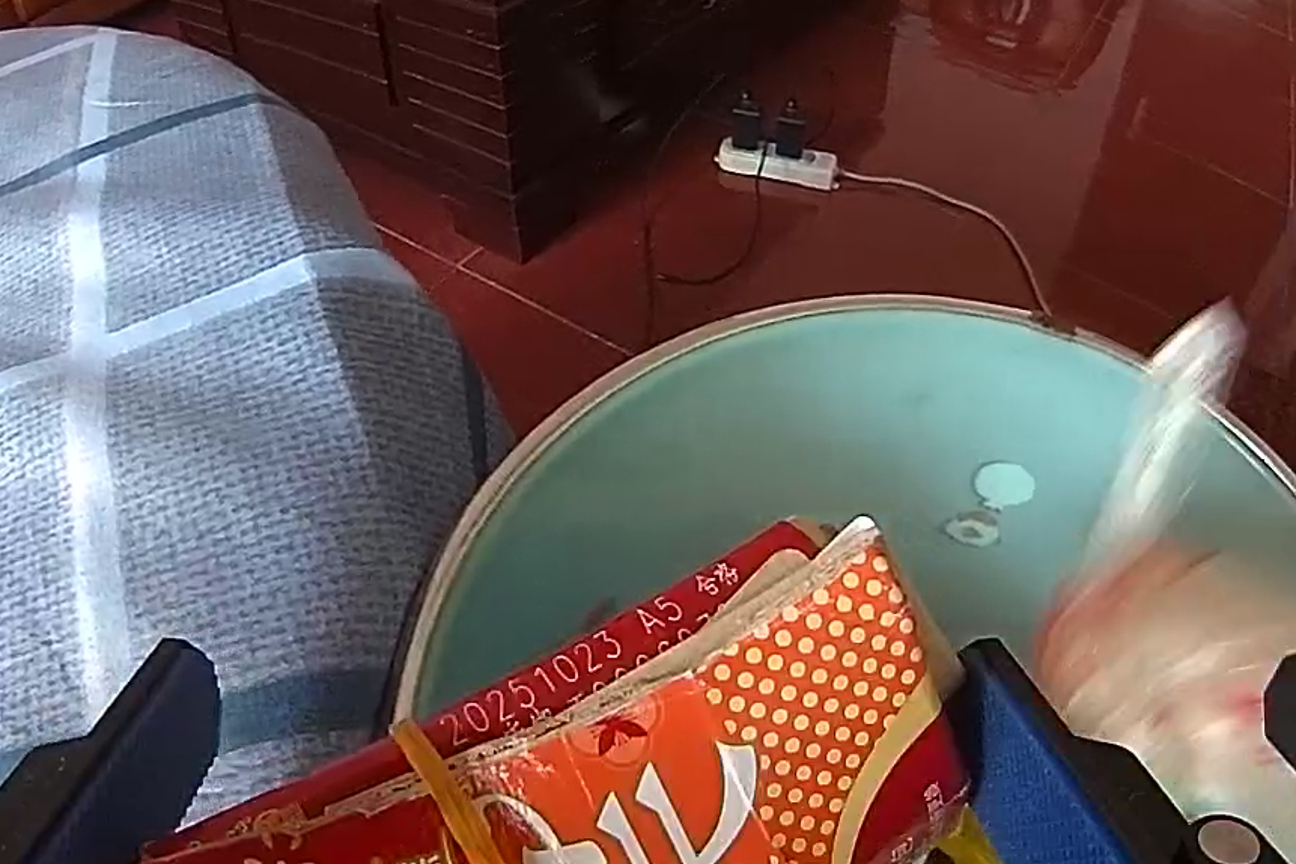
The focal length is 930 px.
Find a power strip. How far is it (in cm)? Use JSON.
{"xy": [754, 163], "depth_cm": 125.0}
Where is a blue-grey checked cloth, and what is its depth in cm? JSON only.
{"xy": [77, 366], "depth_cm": 19.9}
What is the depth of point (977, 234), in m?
1.184
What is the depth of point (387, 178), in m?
1.270
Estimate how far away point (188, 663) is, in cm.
10.3
